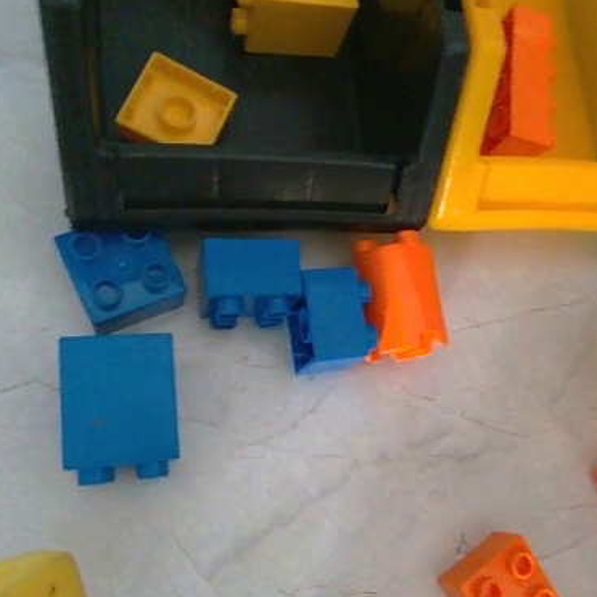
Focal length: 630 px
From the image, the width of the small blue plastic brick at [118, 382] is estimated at 3.1 centimeters.
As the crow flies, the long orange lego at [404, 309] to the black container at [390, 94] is 8.2 centimeters.
